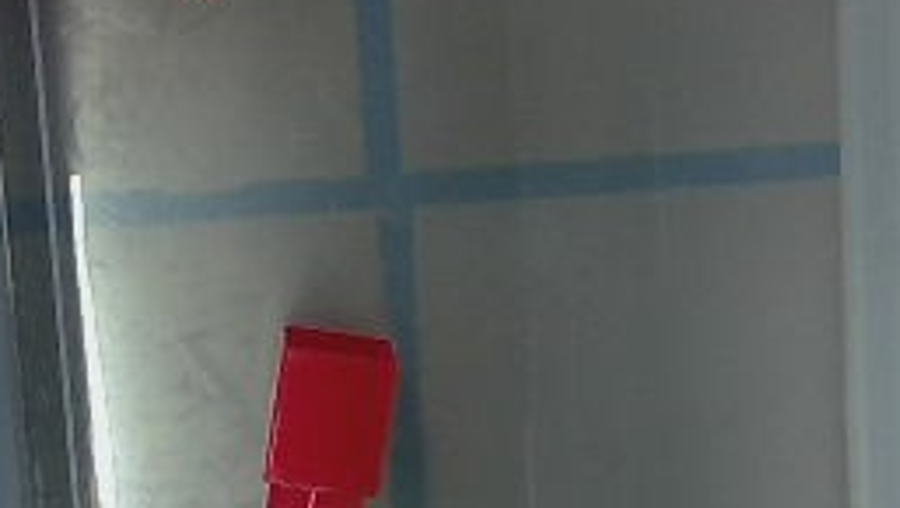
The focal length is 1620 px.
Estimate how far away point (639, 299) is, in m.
0.454
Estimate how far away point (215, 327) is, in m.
0.453
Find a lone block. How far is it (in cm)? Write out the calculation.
Position in the image: (327, 443)
Edge pixels: (271, 436), (389, 451)
Span in pixels = √((389 − 271)² + (451 − 436)²) = 119 px
Real span ≈ 3.1 cm
Distance from the camera = focal length × real span / span in pixels = 1620 × 3.1 / 119 = 42.2 cm
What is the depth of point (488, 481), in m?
0.462
